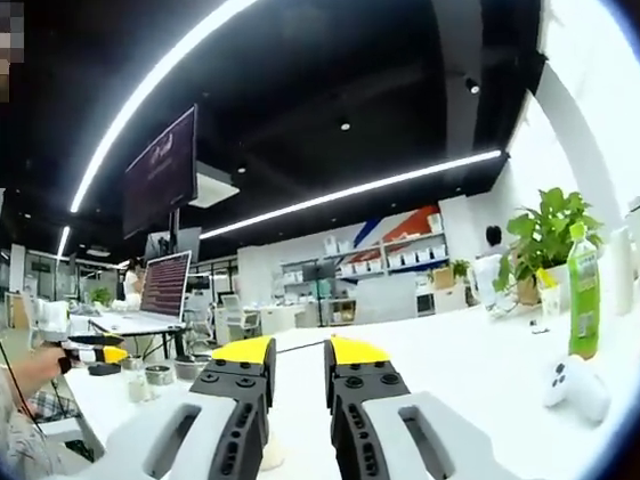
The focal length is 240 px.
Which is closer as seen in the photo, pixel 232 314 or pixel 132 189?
pixel 132 189

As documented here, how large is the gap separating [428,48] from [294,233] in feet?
16.543

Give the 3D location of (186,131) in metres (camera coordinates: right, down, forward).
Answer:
(-0.442, -0.361, 0.651)

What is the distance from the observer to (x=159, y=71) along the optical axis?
111.8 centimetres

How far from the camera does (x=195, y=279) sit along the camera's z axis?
15.133 ft

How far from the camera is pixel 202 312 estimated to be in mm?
2550

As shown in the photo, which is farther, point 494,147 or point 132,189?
point 494,147

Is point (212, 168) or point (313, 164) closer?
point (212, 168)

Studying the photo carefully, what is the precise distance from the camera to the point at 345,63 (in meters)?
1.836

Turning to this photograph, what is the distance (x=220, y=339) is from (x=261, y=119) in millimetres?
3507

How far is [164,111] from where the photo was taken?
1920mm

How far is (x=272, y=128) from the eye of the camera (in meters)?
2.641

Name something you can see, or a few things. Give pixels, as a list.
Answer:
- green bottle [583, 299]

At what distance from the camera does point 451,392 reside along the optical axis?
0.918 ft

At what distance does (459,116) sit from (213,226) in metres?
5.144

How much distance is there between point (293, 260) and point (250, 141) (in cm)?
349.4

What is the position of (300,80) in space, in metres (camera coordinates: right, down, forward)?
(-0.165, -1.585, 1.997)

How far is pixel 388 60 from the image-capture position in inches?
70.91
